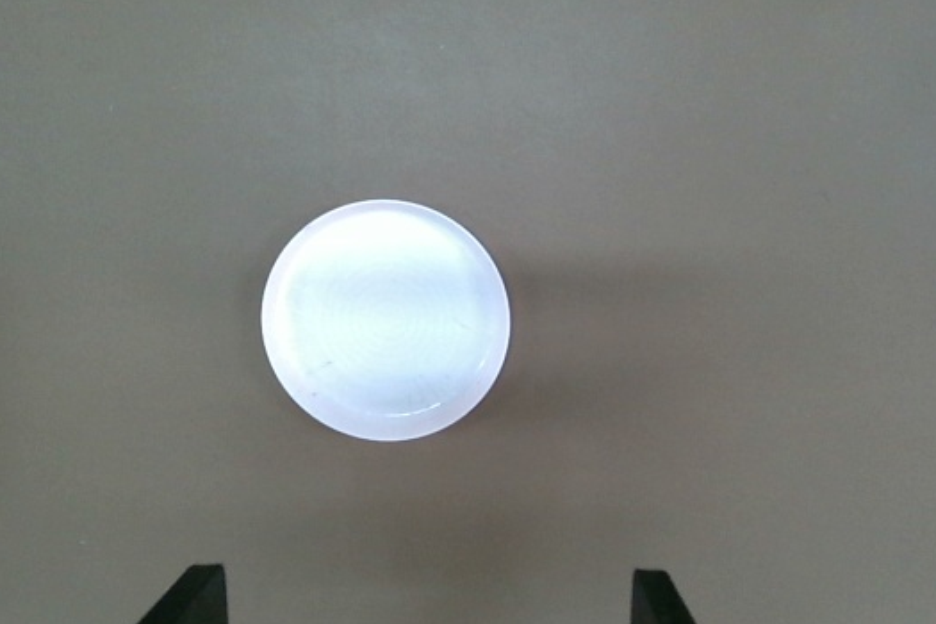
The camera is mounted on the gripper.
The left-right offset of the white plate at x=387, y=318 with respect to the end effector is 6 cm to the left.
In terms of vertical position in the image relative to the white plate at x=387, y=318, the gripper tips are further down.
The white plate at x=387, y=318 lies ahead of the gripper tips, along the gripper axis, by 37 cm.
